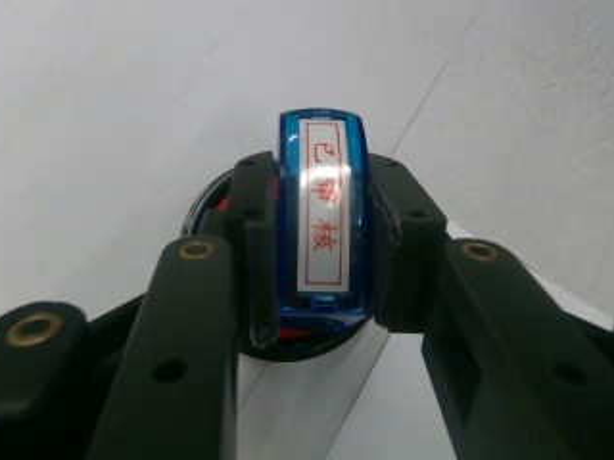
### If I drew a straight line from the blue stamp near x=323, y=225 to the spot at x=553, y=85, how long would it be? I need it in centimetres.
~15.4 centimetres

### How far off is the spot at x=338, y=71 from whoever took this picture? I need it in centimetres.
I'd estimate 17.6 centimetres.

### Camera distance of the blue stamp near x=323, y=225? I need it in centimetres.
Roughly 9.9 centimetres from the viewpoint.

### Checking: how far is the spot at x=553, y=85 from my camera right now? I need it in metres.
Its depth is about 0.190 metres.

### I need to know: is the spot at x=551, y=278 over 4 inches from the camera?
Yep.

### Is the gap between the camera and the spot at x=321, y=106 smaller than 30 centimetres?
Yep.

